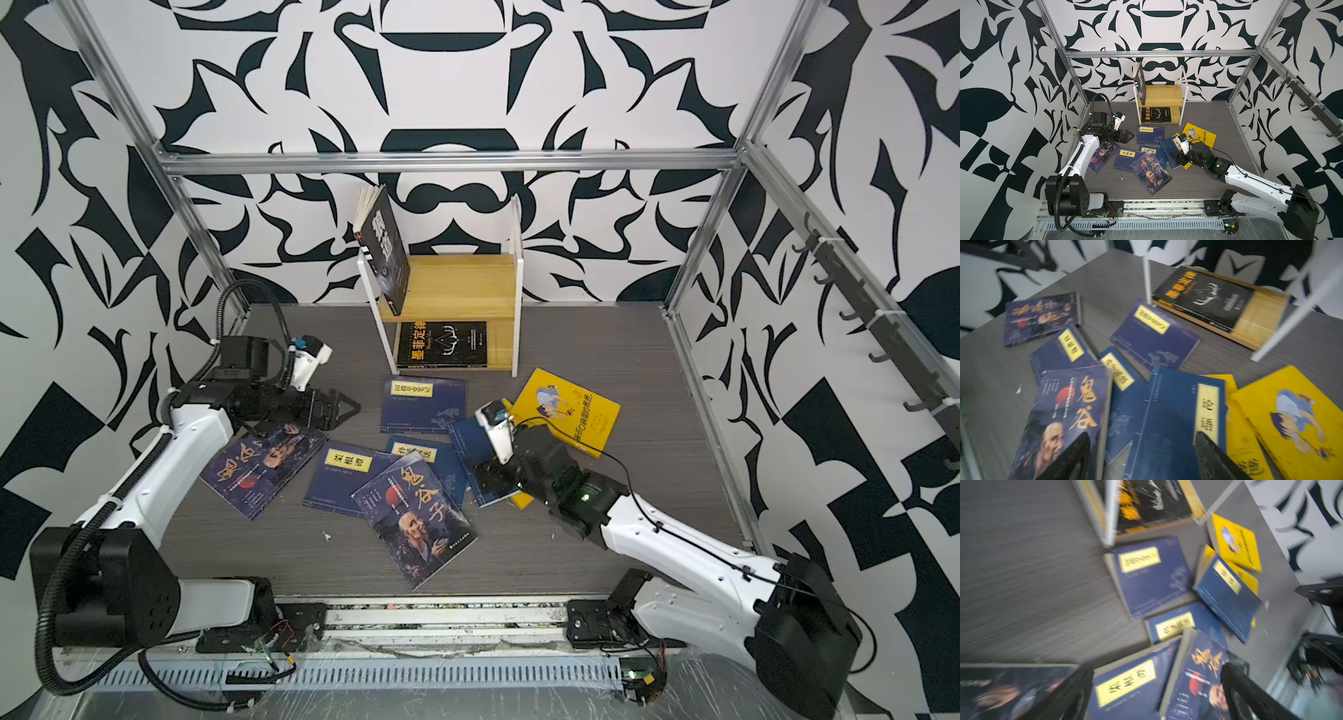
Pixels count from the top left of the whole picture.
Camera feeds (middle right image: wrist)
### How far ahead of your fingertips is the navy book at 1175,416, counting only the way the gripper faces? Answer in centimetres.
9.3 centimetres

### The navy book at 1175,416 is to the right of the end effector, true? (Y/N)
Y

